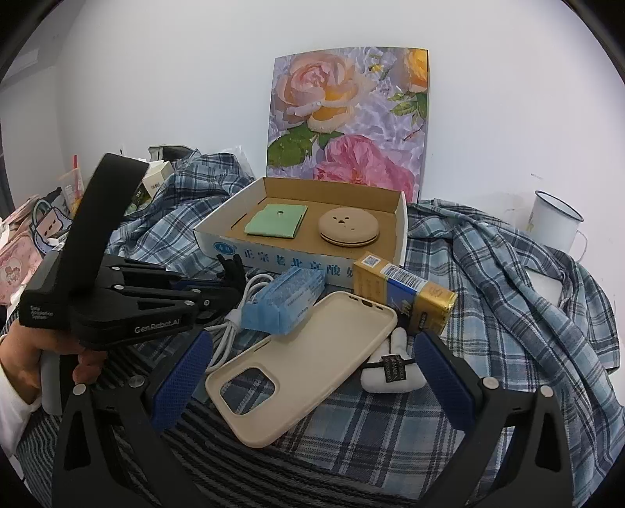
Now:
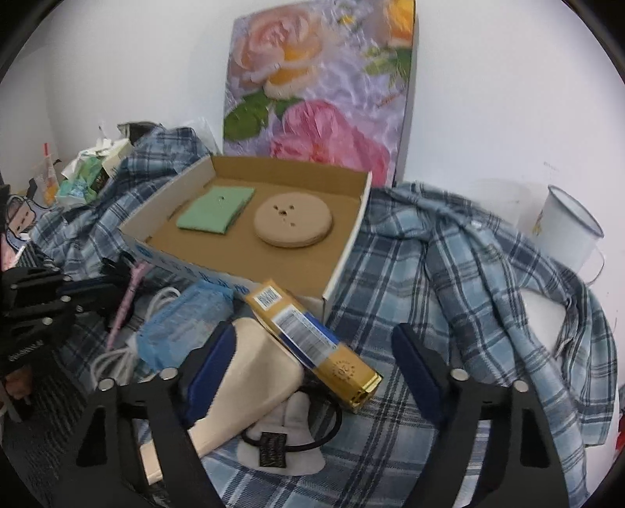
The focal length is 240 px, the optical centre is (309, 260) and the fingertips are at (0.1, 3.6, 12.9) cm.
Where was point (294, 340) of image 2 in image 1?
[399, 281]
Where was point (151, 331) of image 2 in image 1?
[271, 296]
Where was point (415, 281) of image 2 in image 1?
[448, 264]
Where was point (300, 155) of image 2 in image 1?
[341, 180]
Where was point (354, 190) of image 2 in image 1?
[390, 206]
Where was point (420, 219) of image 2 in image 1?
[442, 224]
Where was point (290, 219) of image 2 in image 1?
[349, 225]
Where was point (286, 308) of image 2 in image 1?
[387, 265]
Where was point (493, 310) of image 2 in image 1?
[506, 277]
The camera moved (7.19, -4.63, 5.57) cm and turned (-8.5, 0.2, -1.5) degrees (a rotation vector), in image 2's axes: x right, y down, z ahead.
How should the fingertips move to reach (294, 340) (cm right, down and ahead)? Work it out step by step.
Same point in image 1: (399, 281)
Lens distortion: small
Without the rotation = (399, 281) rotated by (8.5, -0.2, 1.5) degrees = (398, 248)
Parallax in x = 398 - 294 = 104 px
Pixels from centre = 398 - 309 = 89 px
Depth = (focal length * move right - pixels from centre * move ahead) / parallax = (240 * 7.19 - 89 * 5.57) / 104 = (1725.6 - 495.73) / 104 = 1229.87 / 104 = 11.8 cm
Right of the camera ≈ -0.8 cm
Down from the camera ≈ 4.1 cm
From the fingertips = (right, down, depth) - fingertips = (-0.8, 4.1, 11.8) - (0.1, 3.6, 12.9) = (-0.9, 0.5, -1.1) cm
Would the fingertips close on that exact spot? yes
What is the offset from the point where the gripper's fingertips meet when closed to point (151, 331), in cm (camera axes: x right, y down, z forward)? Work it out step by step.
Same point in image 1: (271, 296)
Lens distortion: too large to triangulate
Estimated depth ≈ 12.8 cm
Right of the camera ≈ -10.4 cm
Down from the camera ≈ 4.7 cm
From the fingertips = (right, down, depth) - fingertips = (-10.4, 4.7, 12.8) - (0.1, 3.6, 12.9) = (-10.5, 1.1, -0.1) cm
Would the fingertips close on that exact spot? no
